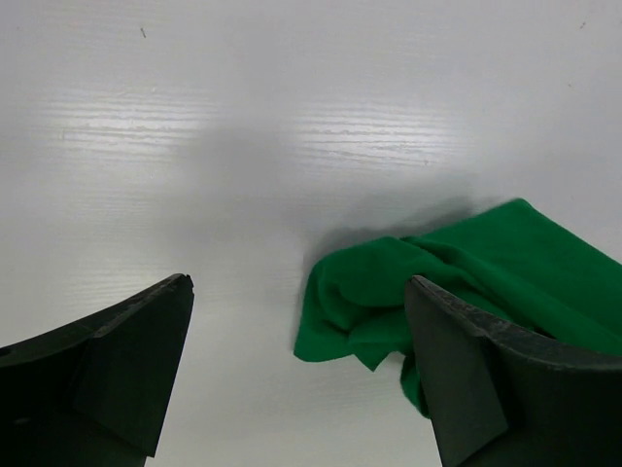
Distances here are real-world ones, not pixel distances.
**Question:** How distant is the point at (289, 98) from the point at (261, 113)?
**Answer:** about 0.9 inches

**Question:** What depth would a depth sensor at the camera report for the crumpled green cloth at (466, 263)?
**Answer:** about 11.8 inches

